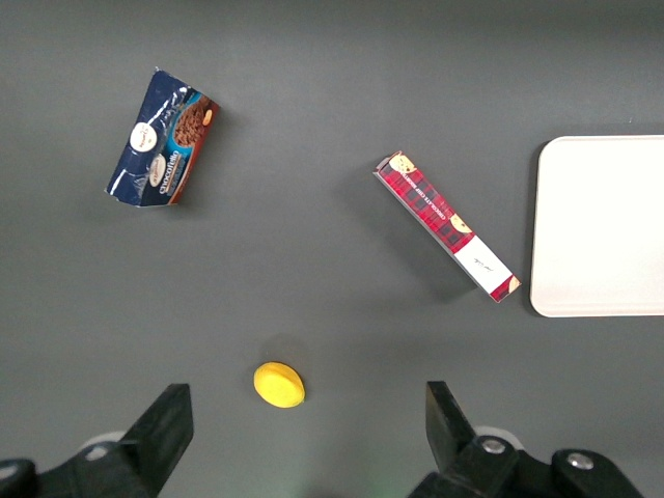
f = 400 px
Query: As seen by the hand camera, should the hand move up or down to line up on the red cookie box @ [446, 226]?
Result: Up
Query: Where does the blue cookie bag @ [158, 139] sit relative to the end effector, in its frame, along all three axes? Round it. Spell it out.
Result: Left: nineteen centimetres, up: thirteen centimetres and forward: thirty-three centimetres
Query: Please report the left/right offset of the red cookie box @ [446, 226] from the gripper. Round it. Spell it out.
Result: Right: sixteen centimetres
